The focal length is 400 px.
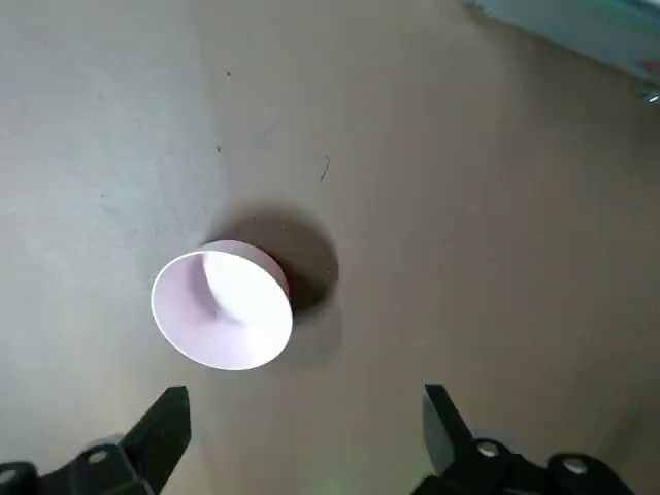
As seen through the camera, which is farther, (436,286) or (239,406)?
(239,406)

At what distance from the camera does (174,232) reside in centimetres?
36.4

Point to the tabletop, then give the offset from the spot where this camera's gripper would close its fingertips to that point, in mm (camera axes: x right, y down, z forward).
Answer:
[464, 259], offset (127, -46, 199)

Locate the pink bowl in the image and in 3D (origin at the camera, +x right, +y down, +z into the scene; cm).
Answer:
(222, 305), at (-10.9, 5.6, 39.7)

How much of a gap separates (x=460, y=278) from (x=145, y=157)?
0.294 m

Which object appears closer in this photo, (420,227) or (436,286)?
(420,227)

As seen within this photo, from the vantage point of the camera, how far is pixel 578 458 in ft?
0.294

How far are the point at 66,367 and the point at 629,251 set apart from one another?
581mm

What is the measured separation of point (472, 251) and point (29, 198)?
40.0 centimetres

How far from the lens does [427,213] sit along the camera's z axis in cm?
33.9

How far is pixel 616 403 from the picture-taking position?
0.415 metres

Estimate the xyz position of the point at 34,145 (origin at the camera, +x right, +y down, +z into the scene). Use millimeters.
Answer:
(-252, -88, 335)

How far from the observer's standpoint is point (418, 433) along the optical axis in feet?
1.494

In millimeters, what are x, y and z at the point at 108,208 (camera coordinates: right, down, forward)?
(-200, -36, 357)

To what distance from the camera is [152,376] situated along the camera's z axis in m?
0.445

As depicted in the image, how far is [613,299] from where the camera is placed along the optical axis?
0.362 m

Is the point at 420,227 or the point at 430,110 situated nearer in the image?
the point at 430,110

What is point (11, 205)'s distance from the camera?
36.2cm

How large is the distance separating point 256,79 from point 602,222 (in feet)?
0.998
